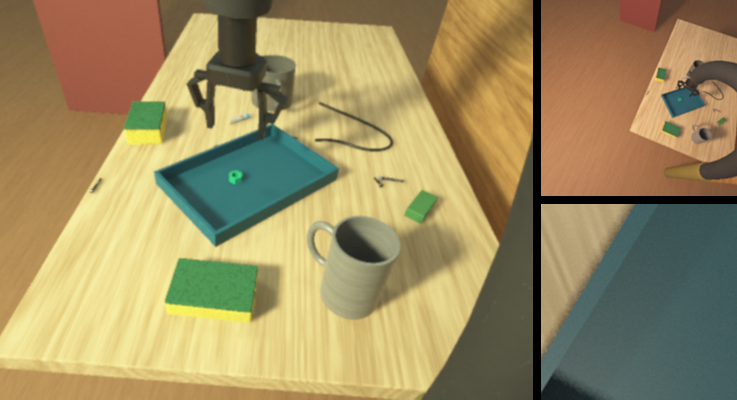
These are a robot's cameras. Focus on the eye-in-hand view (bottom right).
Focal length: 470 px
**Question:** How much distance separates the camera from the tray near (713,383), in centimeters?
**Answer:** 17.5 cm

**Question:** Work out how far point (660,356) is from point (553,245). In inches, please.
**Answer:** 2.1 in

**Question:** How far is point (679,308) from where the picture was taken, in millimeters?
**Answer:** 164 mm

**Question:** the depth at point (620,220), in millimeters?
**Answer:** 158 mm

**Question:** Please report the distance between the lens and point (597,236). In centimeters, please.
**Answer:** 16.1 cm

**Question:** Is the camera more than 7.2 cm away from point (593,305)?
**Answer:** yes

